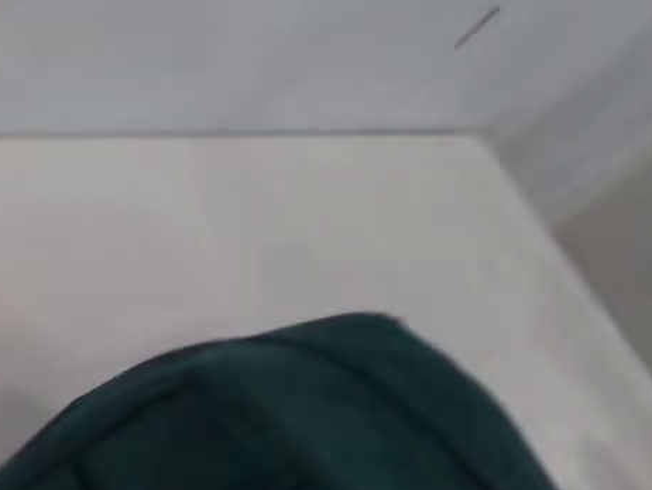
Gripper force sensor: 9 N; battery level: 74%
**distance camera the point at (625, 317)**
The camera is 176.2 centimetres from the point at (625, 317).

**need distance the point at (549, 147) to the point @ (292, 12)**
About 69.7 centimetres, straight-line.

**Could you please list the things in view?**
A dark teal fabric-like item, pale flat surfaces and a short dark line

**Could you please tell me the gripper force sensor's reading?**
9 N

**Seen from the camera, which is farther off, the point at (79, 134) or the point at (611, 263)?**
The point at (611, 263) sits farther back.

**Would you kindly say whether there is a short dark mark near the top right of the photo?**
Yes, there is a short, slanted dark mark near the top right.

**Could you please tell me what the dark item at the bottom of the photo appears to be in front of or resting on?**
It appears to be in front of or resting on a pale, plain surface.

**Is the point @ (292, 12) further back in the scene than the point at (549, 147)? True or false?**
False

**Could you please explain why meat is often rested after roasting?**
Resting lets the juices settle back through the meat, so less is lost when it is carved.

